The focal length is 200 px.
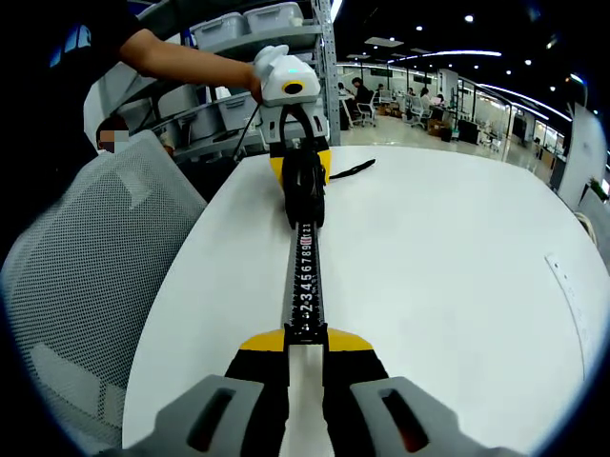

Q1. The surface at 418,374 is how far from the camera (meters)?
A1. Around 0.110 metres

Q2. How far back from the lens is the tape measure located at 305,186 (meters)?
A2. Around 0.218 metres

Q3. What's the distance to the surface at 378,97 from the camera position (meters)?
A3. Around 4.450 metres

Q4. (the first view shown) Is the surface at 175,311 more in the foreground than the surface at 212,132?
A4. Yep

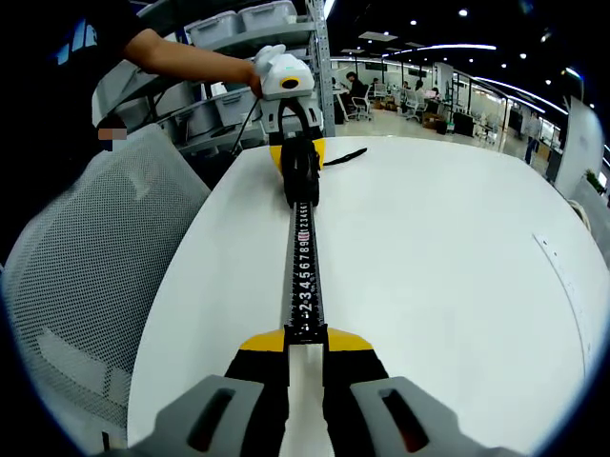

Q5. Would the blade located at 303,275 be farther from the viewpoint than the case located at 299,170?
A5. Nope

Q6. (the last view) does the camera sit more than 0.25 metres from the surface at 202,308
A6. Nope

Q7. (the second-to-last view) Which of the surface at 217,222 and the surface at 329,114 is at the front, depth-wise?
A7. The surface at 217,222

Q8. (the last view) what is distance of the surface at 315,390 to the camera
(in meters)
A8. Around 0.114 metres

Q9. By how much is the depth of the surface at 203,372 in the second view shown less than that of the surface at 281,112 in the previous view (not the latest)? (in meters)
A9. 0.130 metres

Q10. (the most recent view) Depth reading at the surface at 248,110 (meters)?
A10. Around 1.015 metres

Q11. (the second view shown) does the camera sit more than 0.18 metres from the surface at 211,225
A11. Yep

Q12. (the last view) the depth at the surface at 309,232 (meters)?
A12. Around 0.202 metres

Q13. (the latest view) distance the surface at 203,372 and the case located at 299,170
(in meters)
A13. Around 0.240 metres

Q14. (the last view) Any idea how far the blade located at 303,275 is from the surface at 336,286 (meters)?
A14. Around 0.042 metres

